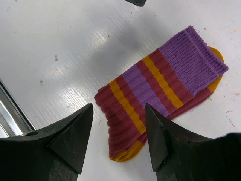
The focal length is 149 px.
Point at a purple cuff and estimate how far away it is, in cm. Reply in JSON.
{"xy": [191, 62], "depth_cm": 18.3}
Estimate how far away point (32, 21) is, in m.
0.23
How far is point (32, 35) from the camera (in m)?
0.22
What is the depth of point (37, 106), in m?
0.21
